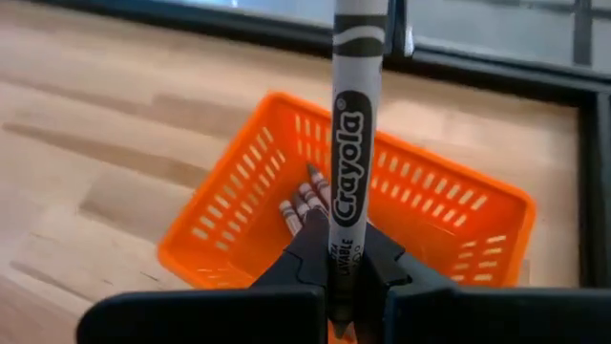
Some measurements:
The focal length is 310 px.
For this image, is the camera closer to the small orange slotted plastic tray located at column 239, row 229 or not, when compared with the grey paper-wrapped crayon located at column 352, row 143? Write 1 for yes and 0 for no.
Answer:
0
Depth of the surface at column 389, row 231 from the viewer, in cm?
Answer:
20.1 centimetres
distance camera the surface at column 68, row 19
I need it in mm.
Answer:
321 millimetres
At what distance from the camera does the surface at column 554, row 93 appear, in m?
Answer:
0.226 metres
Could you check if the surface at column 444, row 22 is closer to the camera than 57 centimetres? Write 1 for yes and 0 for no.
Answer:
1
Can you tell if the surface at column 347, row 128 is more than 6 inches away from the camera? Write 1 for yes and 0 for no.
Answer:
0
